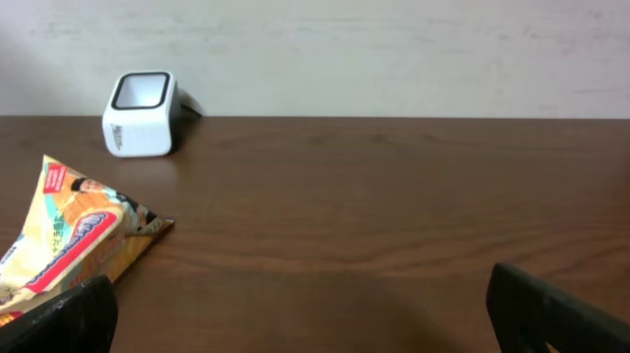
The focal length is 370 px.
**In this wrist-cam shot, is the snack packet near column 89, row 230 on the left or the right side of the fingers?**
left

**From the jaws, how far left or right is the white barcode scanner near column 142, row 112?**
left: 7.8 inches

**Determine the axial distance between the fingertips and the snack packet near column 89, row 230.**
around 6.7 inches

